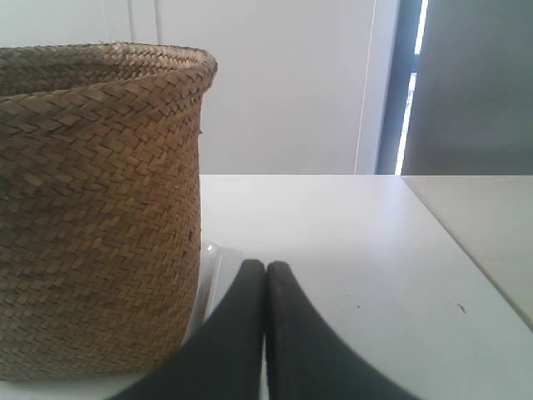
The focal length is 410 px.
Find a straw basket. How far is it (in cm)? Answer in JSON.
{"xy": [97, 208], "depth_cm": 25.0}
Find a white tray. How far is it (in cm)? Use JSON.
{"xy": [211, 270], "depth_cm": 47.3}
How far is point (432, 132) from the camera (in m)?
0.991
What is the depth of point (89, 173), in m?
0.237
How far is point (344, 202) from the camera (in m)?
0.634
